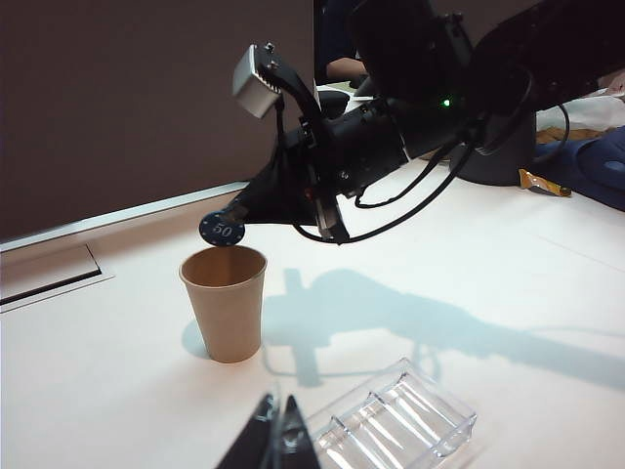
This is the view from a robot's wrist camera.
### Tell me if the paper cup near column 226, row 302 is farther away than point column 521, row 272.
nope

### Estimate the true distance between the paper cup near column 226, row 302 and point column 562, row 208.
about 57.4 centimeters

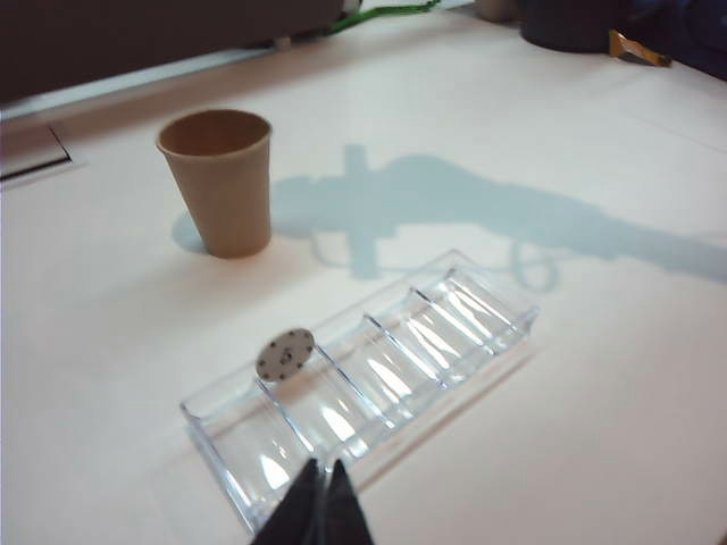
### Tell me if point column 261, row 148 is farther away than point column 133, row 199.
nope

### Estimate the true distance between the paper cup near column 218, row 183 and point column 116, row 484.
about 18.4 centimeters

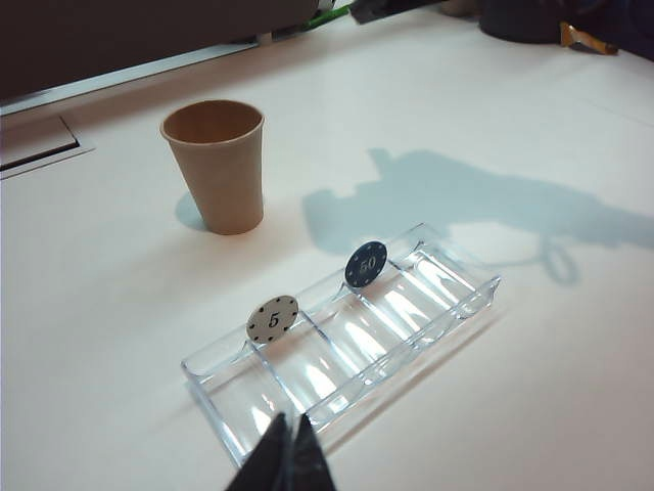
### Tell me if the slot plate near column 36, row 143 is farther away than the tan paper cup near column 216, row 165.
yep

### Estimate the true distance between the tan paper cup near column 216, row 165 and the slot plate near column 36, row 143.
about 30.3 centimeters

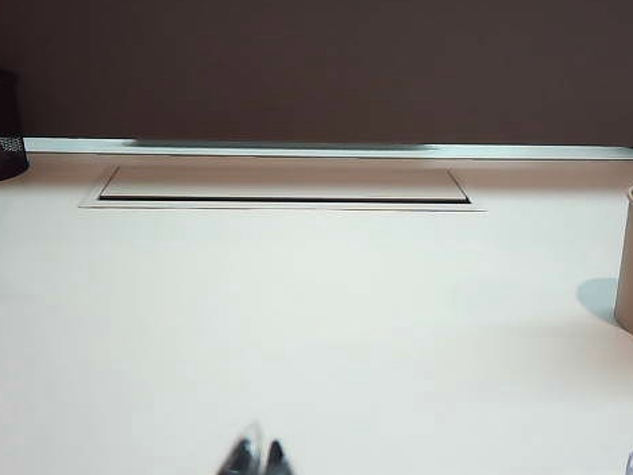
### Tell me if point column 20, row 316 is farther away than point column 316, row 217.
nope

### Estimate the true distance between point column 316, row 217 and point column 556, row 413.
about 28.7 centimeters

